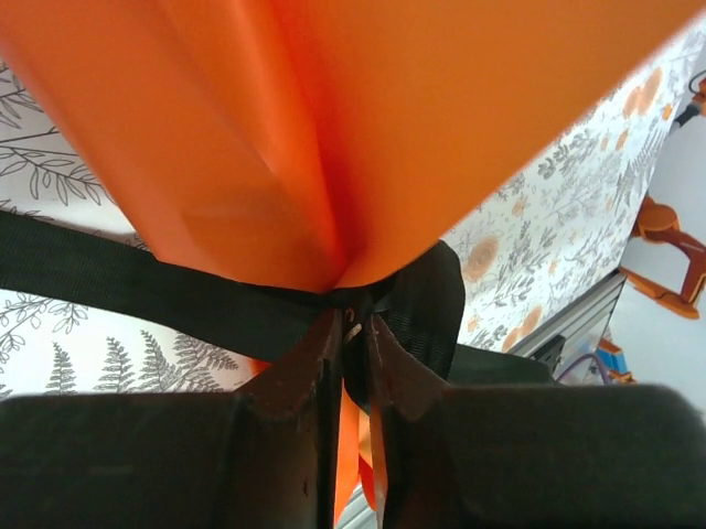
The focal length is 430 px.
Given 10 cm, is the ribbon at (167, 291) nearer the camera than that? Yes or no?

no

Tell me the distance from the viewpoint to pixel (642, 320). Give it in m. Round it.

0.70

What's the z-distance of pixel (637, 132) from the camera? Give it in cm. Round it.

46

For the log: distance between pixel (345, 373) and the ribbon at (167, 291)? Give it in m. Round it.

0.08

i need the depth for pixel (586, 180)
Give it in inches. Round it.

17

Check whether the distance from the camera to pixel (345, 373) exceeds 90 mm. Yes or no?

yes

